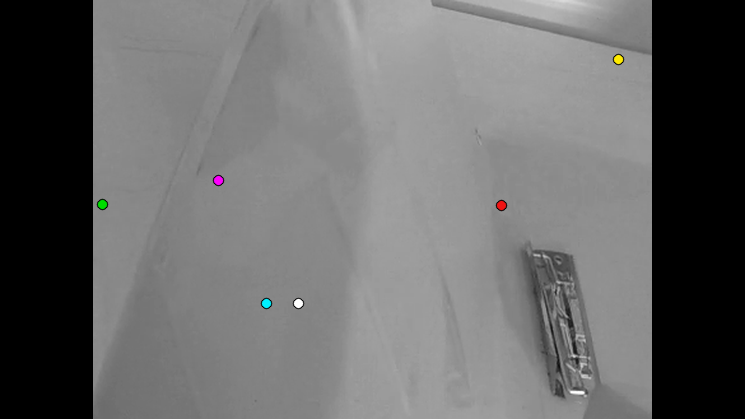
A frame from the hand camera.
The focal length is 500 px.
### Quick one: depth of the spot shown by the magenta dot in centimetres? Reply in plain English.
31.8 cm from the camera.

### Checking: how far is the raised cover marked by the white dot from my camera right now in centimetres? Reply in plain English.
Roughly 27.4 cm from the viewpoint.

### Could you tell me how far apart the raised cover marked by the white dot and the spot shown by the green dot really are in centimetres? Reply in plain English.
About 13.4 cm, straight-line.

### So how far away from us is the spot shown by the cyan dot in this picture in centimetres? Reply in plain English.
26.9 cm or so.

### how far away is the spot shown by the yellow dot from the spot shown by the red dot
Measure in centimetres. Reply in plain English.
Estimated: 28.4 cm.

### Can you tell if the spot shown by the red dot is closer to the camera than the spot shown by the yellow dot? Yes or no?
yes

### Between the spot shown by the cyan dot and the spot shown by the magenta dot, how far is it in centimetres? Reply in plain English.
They're about 9.5 cm apart.

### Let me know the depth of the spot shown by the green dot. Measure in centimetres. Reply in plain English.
28.7 cm from the camera.

